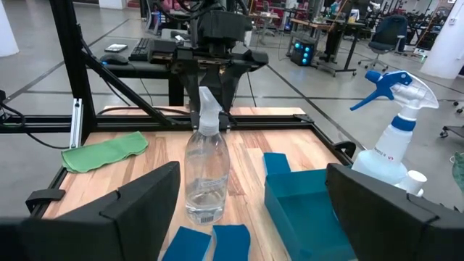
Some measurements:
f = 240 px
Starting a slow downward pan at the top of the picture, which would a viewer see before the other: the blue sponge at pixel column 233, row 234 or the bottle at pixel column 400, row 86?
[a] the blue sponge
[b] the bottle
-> b
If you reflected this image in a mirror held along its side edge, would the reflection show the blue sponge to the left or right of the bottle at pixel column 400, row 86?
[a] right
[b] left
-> a
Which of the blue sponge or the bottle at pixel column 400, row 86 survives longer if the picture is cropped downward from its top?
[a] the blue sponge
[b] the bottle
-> a
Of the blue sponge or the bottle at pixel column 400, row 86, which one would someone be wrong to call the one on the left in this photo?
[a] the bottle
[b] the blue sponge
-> a
